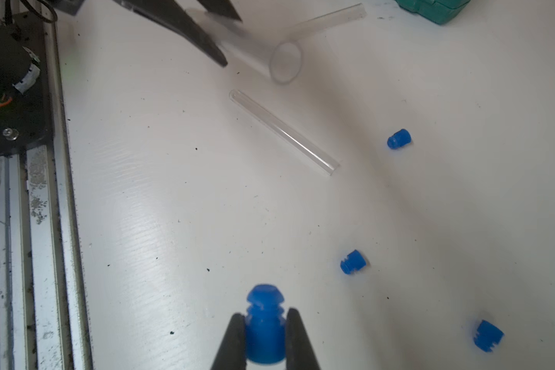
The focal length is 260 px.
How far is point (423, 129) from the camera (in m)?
0.31
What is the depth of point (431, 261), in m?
0.26
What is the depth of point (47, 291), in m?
0.25
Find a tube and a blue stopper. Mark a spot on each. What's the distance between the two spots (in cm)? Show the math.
Tube: at (323, 159), depth ≈ 29.2 cm
Blue stopper: at (263, 321), depth ≈ 8.7 cm
Gap across the image ≈ 9.6 cm
Depth gap = 29.2 − 8.7 = 20.5 cm
Total distance = √(gap across the image² + depth gap²) = √(9.6² + 20.5²) = 22.6 cm
